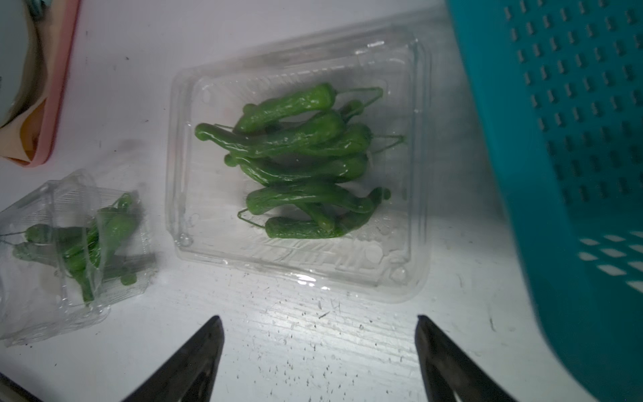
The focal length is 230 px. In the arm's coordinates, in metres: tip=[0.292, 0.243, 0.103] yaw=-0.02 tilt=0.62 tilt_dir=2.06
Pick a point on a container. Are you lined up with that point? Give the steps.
Container: pixel (373, 261)
Where the gripper would land if it went straight down: (357, 274)
Offset right in the image ≈ 0.013 m
Offset up in the image ≈ 0.010 m
Image right, in the arm's axes = (cos(yaw), sin(yaw)) = (cos(-0.02), sin(-0.02)) = (1.000, -0.020)
Image up, in the arm's axes = (-sin(yaw), cos(yaw)) = (0.020, 1.000)
Move = offset right × image right + offset up × image up = 0.013 × (1.000, -0.020) + 0.010 × (0.020, 1.000) = (0.013, 0.010) m
Target = tip + move = (0.292, 0.243) + (0.013, 0.010) = (0.305, 0.253) m
Distance to move = √(0.013² + 0.010²) = 0.016 m
Lined up (within 0.02 m)? 0.016 < 0.02, so yes
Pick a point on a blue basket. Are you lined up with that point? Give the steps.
Blue basket: pixel (552, 56)
Where the gripper would land if it went straight down: (357, 274)
Offset right in the image ≈ 0.125 m
Offset up in the image ≈ 0.139 m
Image right, in the arm's axes = (cos(yaw), sin(yaw)) = (cos(-0.02), sin(-0.02)) = (1.000, -0.020)
Image up, in the arm's axes = (-sin(yaw), cos(yaw)) = (0.020, 1.000)
Move = offset right × image right + offset up × image up = 0.125 × (1.000, -0.020) + 0.139 × (0.020, 1.000) = (0.128, 0.137) m
Target = tip + move = (0.292, 0.243) + (0.128, 0.137) = (0.420, 0.380) m
Distance to move = √(0.128² + 0.137²) = 0.187 m
Lined up (within 0.02 m)? 0.187 ≥ 0.02, so no
